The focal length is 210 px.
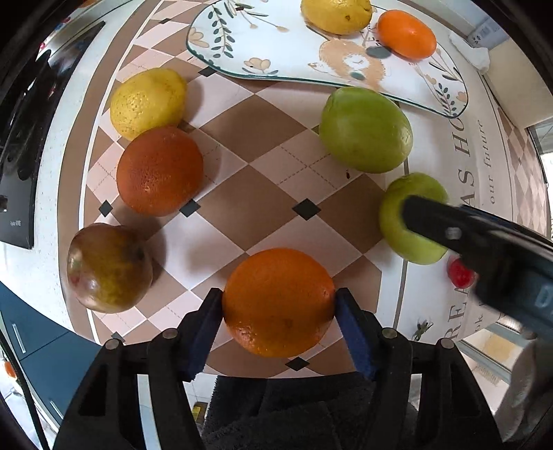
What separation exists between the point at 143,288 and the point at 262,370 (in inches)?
4.37

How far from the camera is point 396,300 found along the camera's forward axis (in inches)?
5.89

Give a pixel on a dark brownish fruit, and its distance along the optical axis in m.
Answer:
[109,268], 0.091 m

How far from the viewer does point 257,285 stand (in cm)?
9.4

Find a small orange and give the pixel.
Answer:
(406, 34)

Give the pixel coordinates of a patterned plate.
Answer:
(276,45)

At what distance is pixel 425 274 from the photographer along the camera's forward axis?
5.91 inches

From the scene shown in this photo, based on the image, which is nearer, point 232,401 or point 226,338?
point 226,338

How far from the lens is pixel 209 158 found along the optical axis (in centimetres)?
13.9

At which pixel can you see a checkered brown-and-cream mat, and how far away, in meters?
(249,193), 0.142 meters

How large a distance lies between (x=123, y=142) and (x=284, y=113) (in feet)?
0.455

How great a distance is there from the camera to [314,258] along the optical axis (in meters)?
0.145

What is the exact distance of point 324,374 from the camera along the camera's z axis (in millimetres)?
150

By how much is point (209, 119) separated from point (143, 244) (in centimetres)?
10.2

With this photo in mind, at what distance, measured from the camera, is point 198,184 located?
118mm

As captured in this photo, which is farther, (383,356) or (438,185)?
(438,185)

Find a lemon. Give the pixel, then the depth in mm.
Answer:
[149,103], 92 mm

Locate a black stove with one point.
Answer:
(20,145)

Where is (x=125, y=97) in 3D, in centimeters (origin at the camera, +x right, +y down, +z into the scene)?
(-9.3, -8.4, 8.4)

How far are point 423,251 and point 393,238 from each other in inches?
0.84

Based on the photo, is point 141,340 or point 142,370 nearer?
point 142,370

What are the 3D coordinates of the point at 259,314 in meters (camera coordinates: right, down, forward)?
(-0.008, 0.035, 0.089)

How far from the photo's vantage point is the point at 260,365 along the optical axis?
14.7 centimetres
